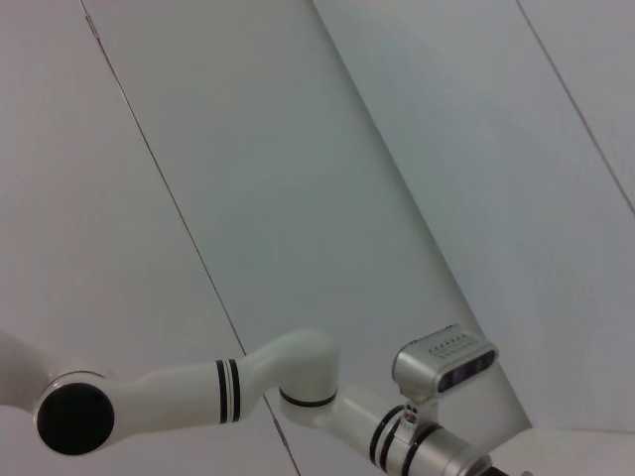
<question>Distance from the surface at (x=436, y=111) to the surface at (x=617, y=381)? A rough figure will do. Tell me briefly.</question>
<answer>Somewhere around 50 centimetres.</answer>
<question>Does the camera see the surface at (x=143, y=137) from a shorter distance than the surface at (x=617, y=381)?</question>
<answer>no</answer>
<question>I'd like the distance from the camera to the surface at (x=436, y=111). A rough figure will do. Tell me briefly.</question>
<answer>Maybe 101 centimetres.</answer>
